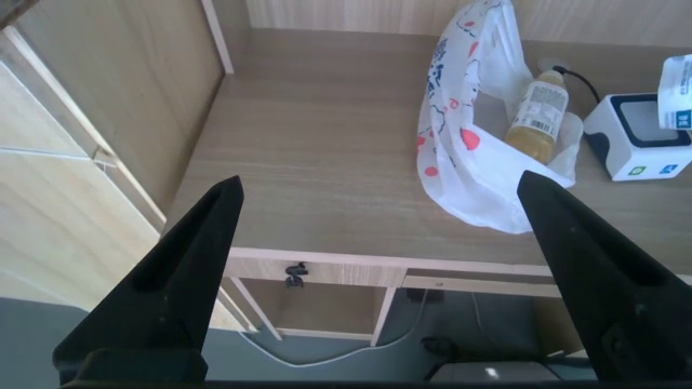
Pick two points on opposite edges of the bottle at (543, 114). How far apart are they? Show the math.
Actual span: about 6.0 cm
Edges: (520, 104), (560, 122)
Span in pixels = sqrt((560 - 520)^2 + (122 - 104)^2) = 44 px
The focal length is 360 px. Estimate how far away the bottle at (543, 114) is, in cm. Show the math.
Depth = focal length * actual span / span in pixels = 360 * 6.0 / 44 = 49.1 cm
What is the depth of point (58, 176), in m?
0.41
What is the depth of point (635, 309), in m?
0.08
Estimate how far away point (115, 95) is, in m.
0.38
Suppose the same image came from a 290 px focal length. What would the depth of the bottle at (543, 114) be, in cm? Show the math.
Depth = focal length * actual span / span in pixels = 290 * 6.0 / 44 = 39.5 cm
